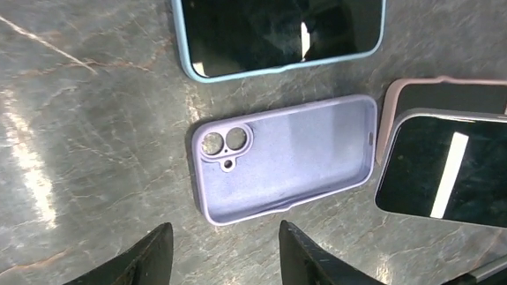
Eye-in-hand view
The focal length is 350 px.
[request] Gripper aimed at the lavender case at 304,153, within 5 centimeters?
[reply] No.
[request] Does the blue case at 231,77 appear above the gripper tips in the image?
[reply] Yes.
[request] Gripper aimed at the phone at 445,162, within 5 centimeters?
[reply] No.
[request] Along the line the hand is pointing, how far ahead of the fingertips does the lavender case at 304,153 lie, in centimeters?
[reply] Roughly 11.2 centimeters.
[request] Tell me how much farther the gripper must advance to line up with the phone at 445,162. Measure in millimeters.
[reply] Roughly 50 millimeters.
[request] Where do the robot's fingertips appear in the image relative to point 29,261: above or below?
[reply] Above.
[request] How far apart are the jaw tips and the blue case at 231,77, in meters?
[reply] Roughly 0.114 meters.
